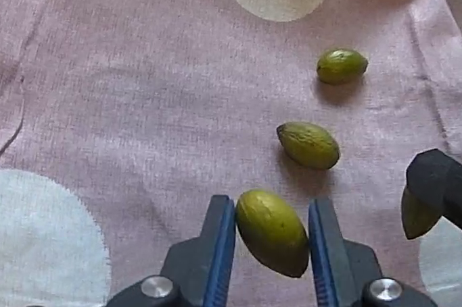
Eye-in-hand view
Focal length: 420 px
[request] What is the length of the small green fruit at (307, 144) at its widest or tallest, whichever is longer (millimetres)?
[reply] It's about 27 millimetres long.
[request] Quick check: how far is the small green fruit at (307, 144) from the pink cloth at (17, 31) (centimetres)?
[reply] They're about 13.1 centimetres apart.
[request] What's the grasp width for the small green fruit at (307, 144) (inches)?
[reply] Probably around 0.7 inches.
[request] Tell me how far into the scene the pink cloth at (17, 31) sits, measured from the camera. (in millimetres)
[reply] It's about 145 millimetres away.
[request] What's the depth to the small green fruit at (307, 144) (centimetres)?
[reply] Looks like 17.3 centimetres.
